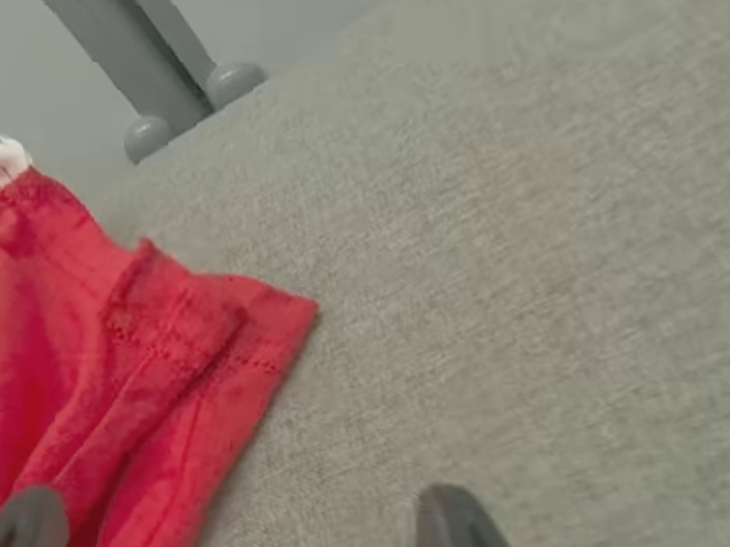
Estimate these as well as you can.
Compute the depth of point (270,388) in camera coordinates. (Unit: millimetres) It's roughly 175 mm from the lens.
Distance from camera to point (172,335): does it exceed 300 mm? Nope
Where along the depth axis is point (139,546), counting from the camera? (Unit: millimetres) Approximately 150 mm.
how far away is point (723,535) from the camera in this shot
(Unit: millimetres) Looks like 118 mm.
